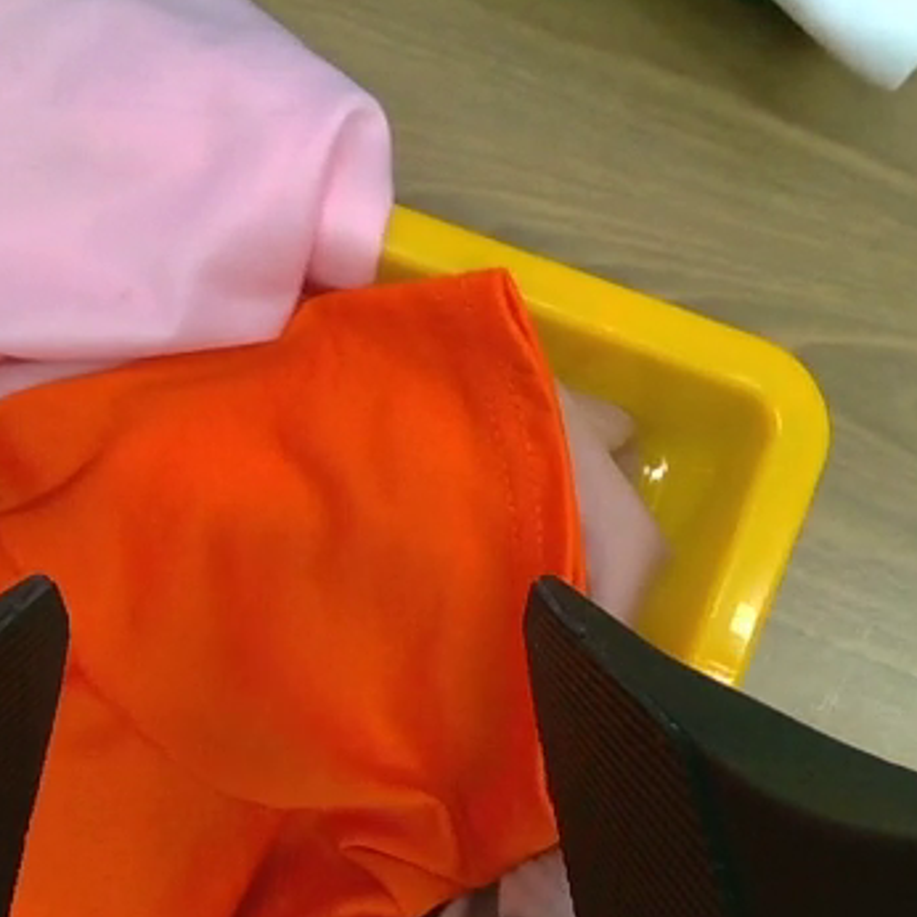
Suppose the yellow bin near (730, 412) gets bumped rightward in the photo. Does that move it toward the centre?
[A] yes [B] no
[B] no

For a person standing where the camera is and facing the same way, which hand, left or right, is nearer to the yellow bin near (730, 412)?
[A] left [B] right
[B] right

